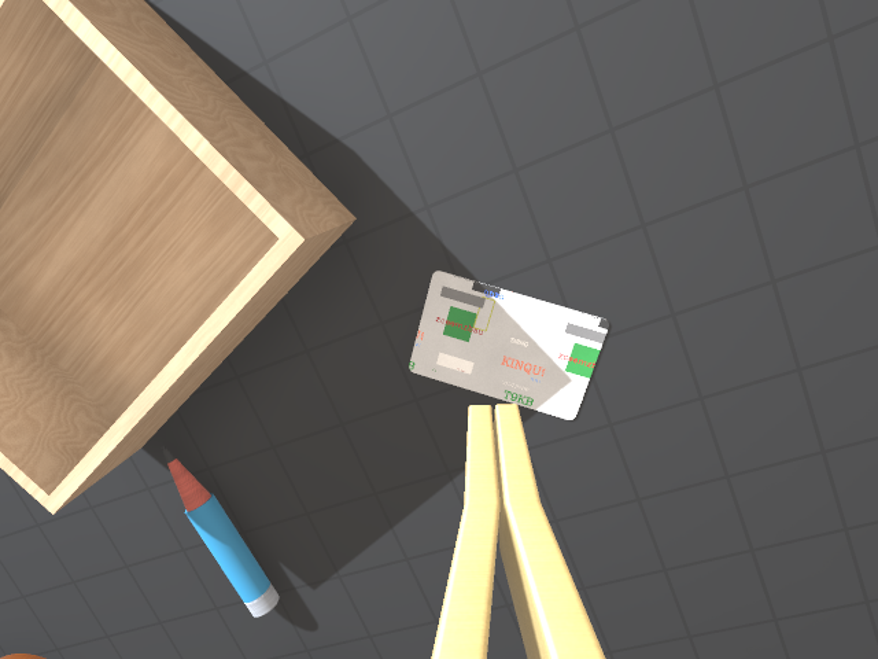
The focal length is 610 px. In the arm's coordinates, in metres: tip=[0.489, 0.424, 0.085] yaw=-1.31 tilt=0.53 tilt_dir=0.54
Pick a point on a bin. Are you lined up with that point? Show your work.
Bin: at (129, 234)
Spot straight below the gripper: (518, 287)
Gap right in the picture ≈ -0.195 m
Gap up in the picture ≈ 0.027 m
Picture right, in the arm's axes = (cos(yaw), sin(yaw)) = (cos(-1.31), sin(-1.31)) = (0.258, -0.966)
Picture up, in the arm's axes = (-sin(yaw), cos(yaw)) = (0.966, 0.258)
Move = gap right × picture right + gap up × picture up = -0.195 × (0.258, -0.966) + 0.027 × (0.966, 0.258) = (-0.024, 0.195) m
Goal = tip + move = (0.489, 0.424) + (-0.024, 0.195) = (0.465, 0.619) m
Distance to move = √((-0.024)² + 0.195²) = 0.196 m
Lined up (within 0.02 m)? 0.196 ≥ 0.02, so no
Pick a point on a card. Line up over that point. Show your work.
Card: at (506, 345)
Spot straight below the gripper: (518, 287)
Gap right in the picture ≈ -0.006 m
Gap up in the picture ≈ -0.029 m
Picture right, in the arm's axes = (cos(yaw), sin(yaw)) = (cos(-1.31), sin(-1.31)) = (0.258, -0.966)
Picture up, in the arm's axes = (-sin(yaw), cos(yaw)) = (0.966, 0.258)
Move = gap right × picture right + gap up × picture up = -0.006 × (0.258, -0.966) + (-0.029) × (0.966, 0.258) = (-0.030, -0.002) m
Goal = tip + move = (0.489, 0.424) + (-0.030, -0.002) = (0.459, 0.422) m
Distance to move = √((-0.030)² + (-0.002)²) = 0.030 m
Lined up to begin with (within 0.02 m)? 0.030 ≥ 0.02, so no
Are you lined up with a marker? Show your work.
Marker: at (224, 541)
Spot straight below the gripper: (518, 287)
Gap right in the picture ≈ -0.161 m
Gap up in the picture ≈ -0.142 m
Picture right, in the arm's axes = (cos(yaw), sin(yaw)) = (cos(-1.31), sin(-1.31)) = (0.258, -0.966)
Picture up, in the arm's axes = (-sin(yaw), cos(yaw)) = (0.966, 0.258)
Move = gap right × picture right + gap up × picture up = -0.161 × (0.258, -0.966) + (-0.142) × (0.966, 0.258) = (-0.179, 0.119) m
Goal = tip + move = (0.489, 0.424) + (-0.179, 0.119) = (0.310, 0.543) m
Distance to move = √((-0.179)² + 0.119²) = 0.215 m
Lined up (within 0.02 m)? 0.215 ≥ 0.02, so no
